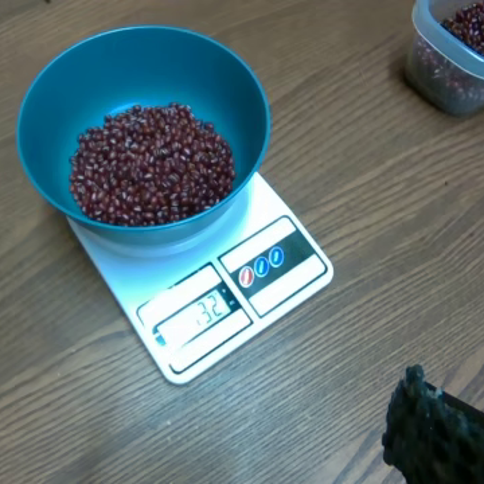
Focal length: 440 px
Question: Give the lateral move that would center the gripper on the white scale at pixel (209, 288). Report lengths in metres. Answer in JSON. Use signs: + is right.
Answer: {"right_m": 0.016}

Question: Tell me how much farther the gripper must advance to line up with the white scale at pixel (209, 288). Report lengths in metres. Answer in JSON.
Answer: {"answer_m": 0.208}

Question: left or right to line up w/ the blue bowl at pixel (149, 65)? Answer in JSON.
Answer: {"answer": "left"}

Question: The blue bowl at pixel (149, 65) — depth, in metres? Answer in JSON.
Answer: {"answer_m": 0.345}

